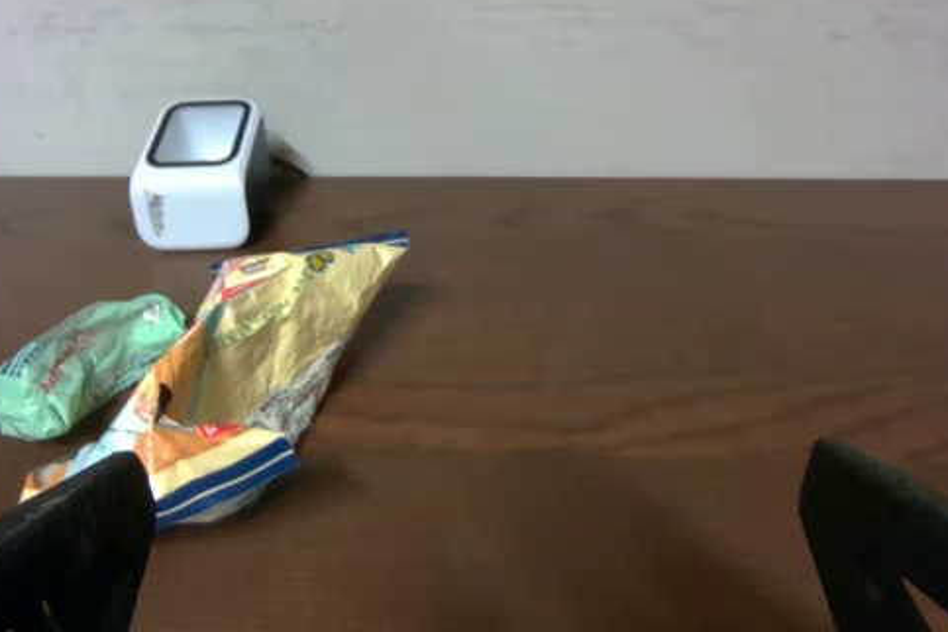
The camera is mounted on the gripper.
The lateral shift required before the jaws line up with the teal packet at column 95, row 354 is 20 cm left.
The axial distance from the jaws to the teal packet at column 95, row 354 is 22 cm.
